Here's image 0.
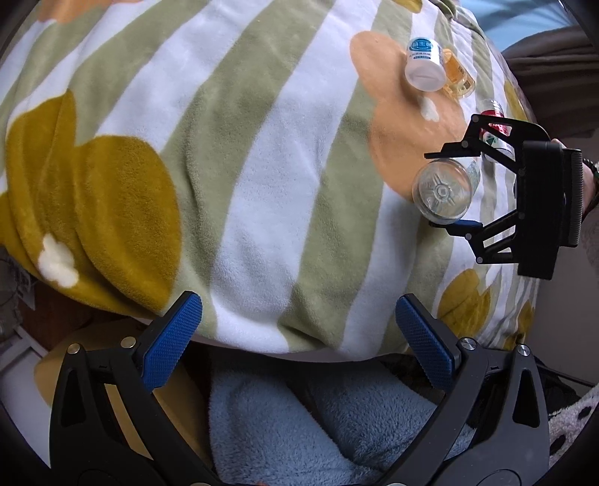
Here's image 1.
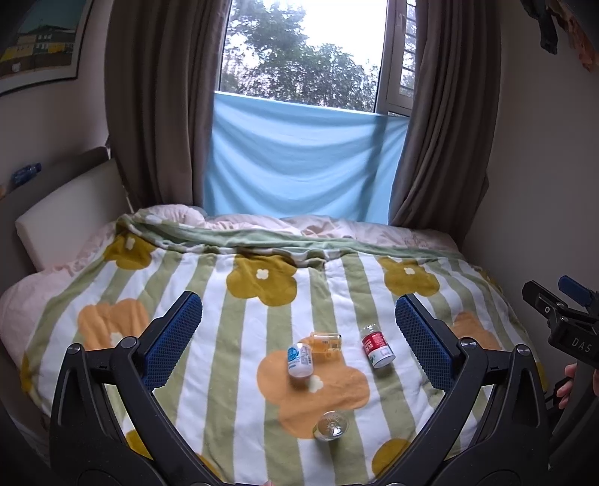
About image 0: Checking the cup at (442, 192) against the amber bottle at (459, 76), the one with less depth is the cup.
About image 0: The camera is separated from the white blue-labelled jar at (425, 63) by 21.2 centimetres.
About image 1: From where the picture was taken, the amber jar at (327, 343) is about 59.5 centimetres away.
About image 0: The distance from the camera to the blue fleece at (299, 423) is 24.0 centimetres.
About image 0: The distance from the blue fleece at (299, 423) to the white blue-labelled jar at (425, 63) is 52.1 centimetres.
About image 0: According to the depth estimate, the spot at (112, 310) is 14.8 centimetres from the camera.
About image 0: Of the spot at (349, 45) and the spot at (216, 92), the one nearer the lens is the spot at (216, 92).
